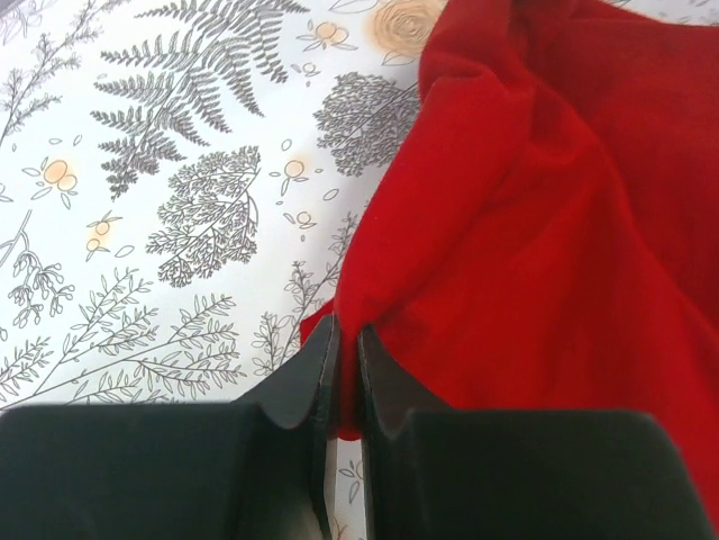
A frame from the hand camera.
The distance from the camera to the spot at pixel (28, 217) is 21.3 cm.
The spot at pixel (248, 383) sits 18.3 cm from the camera.
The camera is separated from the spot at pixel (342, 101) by 21.6 cm.
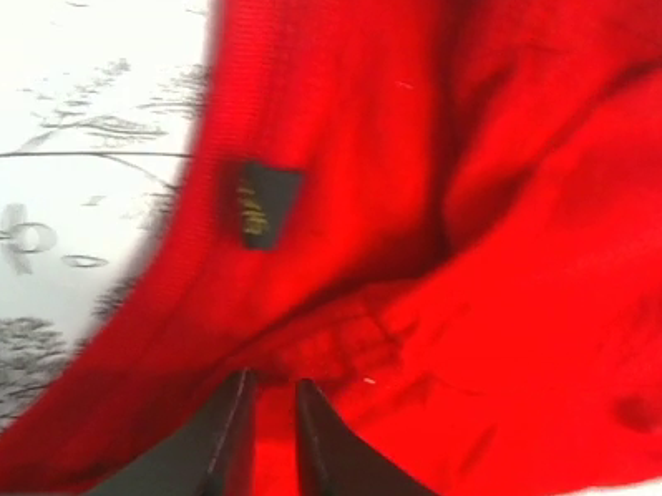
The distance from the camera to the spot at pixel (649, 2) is 15.7 cm.
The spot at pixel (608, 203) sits 18.7 cm from the camera.
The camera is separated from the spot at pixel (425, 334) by 17.4 cm.
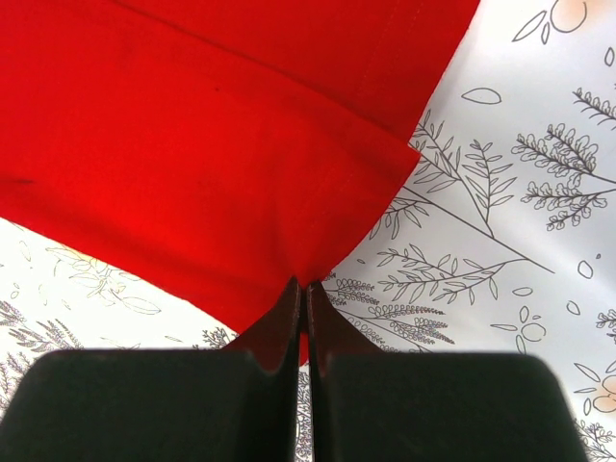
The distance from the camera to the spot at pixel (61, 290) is 18.9 cm.
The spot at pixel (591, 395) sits 14.4 cm from the camera.
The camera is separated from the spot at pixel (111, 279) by 17.9 cm.
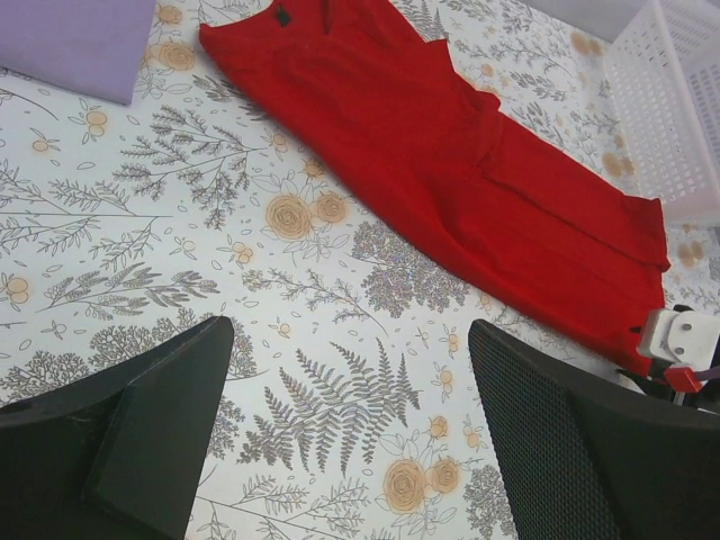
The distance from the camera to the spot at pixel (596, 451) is 7.1 cm.
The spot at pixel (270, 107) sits 37.3 cm from the camera.
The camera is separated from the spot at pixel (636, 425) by 6.2 cm.
